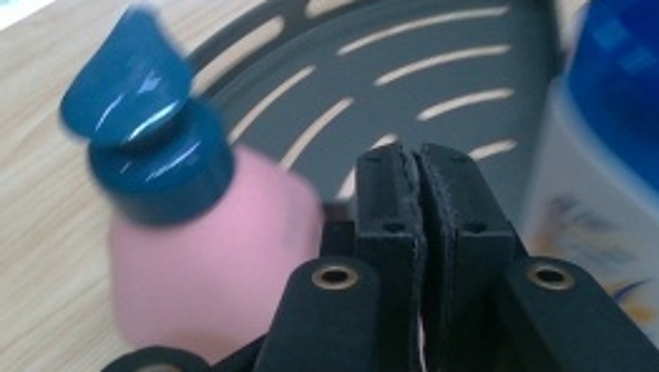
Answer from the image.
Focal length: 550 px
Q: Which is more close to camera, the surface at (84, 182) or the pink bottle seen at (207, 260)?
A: pink bottle seen at (207, 260)
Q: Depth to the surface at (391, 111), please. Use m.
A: 0.321
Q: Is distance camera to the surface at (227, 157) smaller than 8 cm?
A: nope
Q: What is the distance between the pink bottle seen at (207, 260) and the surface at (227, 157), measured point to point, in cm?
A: 3.1
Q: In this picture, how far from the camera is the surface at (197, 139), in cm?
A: 15.0
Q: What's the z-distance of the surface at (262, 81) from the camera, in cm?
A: 35.2
